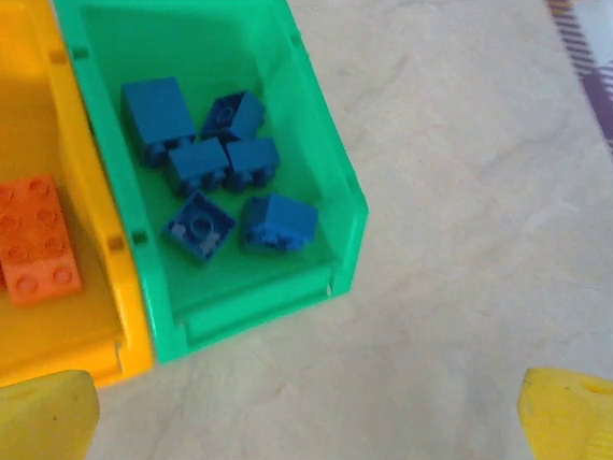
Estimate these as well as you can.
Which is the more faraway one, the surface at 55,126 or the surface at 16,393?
the surface at 55,126

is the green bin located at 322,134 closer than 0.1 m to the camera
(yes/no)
no

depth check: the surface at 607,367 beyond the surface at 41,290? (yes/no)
yes

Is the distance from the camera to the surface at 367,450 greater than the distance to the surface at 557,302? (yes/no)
no

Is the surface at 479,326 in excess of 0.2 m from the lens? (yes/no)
yes

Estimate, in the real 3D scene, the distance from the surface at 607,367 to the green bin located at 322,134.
approx. 0.355 m

